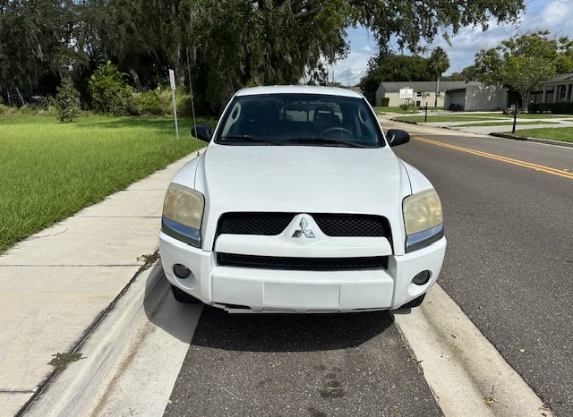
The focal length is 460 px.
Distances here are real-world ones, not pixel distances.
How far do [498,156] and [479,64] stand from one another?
5331 centimetres

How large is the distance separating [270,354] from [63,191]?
17.4ft

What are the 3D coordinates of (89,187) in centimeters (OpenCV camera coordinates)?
(-316, -34, 740)

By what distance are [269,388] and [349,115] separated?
279 centimetres

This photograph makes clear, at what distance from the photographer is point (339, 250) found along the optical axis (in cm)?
271

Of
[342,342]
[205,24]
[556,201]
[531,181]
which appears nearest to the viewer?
[342,342]

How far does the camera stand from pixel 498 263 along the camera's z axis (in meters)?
4.61

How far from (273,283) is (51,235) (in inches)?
139

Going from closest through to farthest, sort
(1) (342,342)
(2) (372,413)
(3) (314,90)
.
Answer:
1. (2) (372,413)
2. (1) (342,342)
3. (3) (314,90)

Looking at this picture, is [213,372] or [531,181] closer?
[213,372]

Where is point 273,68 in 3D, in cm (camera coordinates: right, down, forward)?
(-63, -675, 2219)

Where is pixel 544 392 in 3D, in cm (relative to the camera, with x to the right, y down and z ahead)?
(148, 105, 263)

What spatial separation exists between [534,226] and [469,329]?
3.21 m

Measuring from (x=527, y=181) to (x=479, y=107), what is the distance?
60992 mm

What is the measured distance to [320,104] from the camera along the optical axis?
456cm

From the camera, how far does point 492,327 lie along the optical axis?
132 inches

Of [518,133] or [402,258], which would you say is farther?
[518,133]

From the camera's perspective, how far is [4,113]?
40969 mm

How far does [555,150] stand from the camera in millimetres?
14758

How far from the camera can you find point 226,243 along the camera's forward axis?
2.75 meters

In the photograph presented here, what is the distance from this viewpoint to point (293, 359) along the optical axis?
2.95m

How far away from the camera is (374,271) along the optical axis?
2.80m

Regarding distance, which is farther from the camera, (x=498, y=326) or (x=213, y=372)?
(x=498, y=326)
